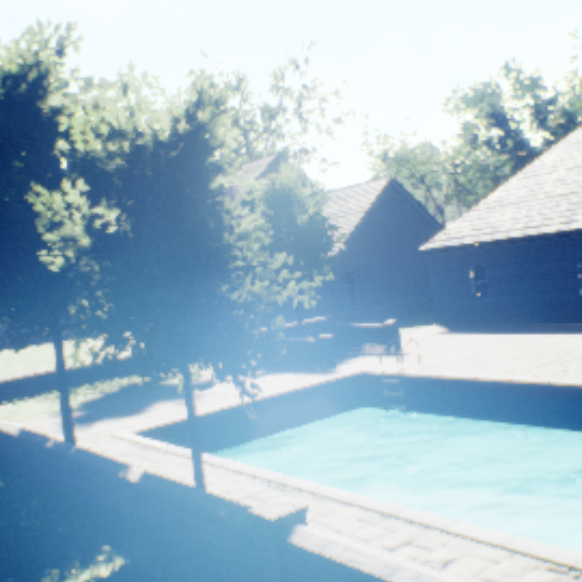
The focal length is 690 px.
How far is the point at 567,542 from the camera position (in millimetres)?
11915

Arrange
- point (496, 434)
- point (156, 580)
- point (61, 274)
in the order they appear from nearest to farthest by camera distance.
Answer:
point (156, 580) < point (61, 274) < point (496, 434)

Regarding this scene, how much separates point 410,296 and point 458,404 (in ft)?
73.8

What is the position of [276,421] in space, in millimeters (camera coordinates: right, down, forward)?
(-377, 3542, 18905)

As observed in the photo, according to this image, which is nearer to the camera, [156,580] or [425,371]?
[156,580]

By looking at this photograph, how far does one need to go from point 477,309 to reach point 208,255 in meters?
21.9

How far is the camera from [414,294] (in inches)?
1590

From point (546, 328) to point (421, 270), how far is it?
16.0 meters

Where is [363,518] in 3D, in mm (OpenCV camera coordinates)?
(947, 2969, 9115)

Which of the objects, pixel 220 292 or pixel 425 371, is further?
pixel 425 371

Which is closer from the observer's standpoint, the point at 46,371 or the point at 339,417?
the point at 339,417

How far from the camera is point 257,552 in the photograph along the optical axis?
23.5ft

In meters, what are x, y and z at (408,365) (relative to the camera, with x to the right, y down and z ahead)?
(3.56, 2.24, 20.97)

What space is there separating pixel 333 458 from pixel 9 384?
478 inches

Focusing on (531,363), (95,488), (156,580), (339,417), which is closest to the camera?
(156,580)

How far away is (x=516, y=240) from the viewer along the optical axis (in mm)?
26823

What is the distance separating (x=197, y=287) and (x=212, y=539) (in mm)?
3646

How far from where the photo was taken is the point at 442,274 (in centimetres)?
3048

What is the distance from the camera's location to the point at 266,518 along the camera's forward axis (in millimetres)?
6891

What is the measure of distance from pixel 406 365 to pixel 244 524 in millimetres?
14278

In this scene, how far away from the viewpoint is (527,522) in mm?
13191

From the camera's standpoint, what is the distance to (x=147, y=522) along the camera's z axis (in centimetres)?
938

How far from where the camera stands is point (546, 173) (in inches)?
1140
